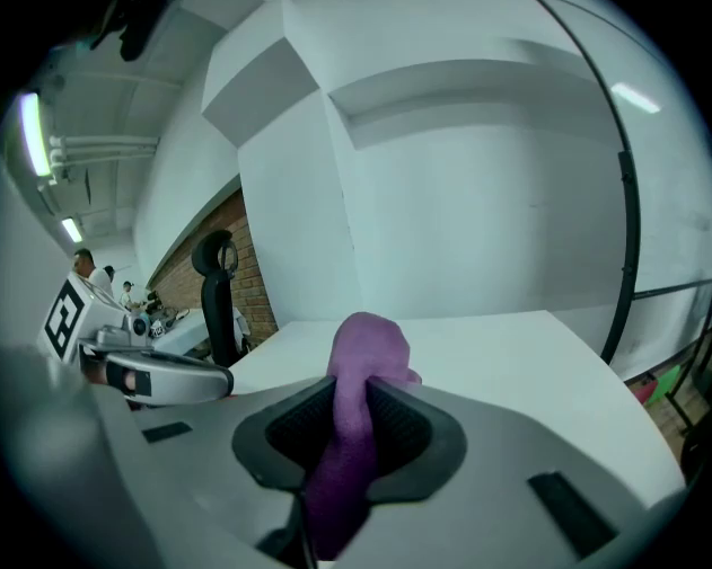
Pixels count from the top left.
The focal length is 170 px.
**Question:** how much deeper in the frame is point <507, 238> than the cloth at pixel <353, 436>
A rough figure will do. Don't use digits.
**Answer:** Thirty-five centimetres.

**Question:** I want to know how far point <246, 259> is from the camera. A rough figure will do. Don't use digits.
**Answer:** Eighty-eight centimetres.

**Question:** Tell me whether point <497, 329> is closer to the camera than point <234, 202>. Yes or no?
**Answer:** Yes.

